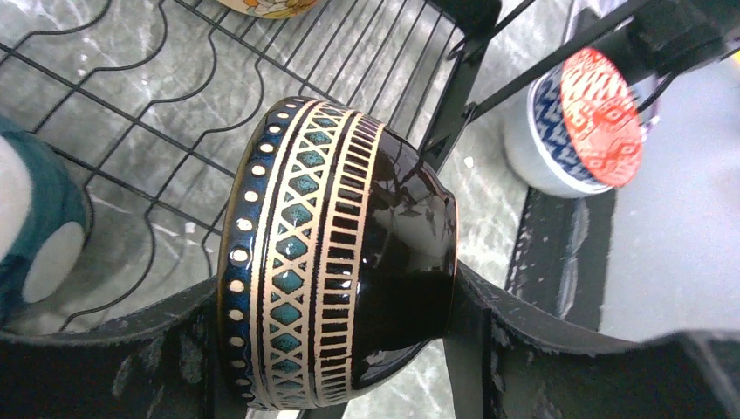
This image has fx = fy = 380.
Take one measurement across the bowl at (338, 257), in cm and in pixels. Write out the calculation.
Physical size: about 6.7 cm
Edges: (219, 250), (456, 259)
Apparent size = sqrt((456 - 219)^2 + (259 - 250)^2) = 237 px
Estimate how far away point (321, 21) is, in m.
0.323
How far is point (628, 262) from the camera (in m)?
0.411
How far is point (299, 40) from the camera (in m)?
0.311
